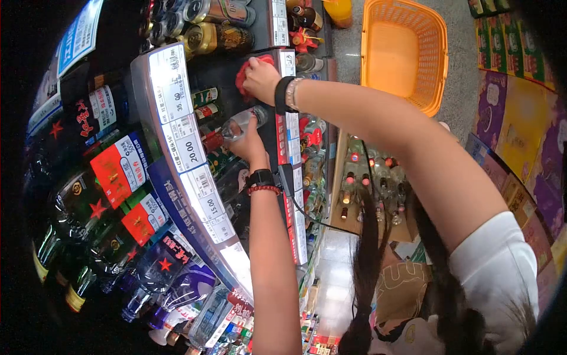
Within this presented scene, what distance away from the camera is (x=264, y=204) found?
1.016ft

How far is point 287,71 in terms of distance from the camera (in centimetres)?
37.5

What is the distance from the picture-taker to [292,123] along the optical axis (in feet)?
1.50

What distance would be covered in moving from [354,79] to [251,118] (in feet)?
2.01

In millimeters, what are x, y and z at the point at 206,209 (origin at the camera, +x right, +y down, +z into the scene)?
(-124, 35, 215)

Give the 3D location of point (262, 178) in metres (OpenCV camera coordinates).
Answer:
(-0.072, -0.009, 0.340)

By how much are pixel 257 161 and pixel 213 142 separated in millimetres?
95

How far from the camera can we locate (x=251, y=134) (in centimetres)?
36.1

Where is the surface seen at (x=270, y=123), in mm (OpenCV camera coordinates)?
(-79, -156, 454)

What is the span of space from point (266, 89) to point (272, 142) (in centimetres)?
19.2

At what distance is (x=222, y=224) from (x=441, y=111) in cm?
101.8

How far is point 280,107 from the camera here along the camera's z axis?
0.28 meters

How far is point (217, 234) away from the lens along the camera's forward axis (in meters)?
0.24

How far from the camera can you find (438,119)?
26.67 inches

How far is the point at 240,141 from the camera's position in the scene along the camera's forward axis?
0.36 m

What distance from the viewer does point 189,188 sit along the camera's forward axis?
0.19m
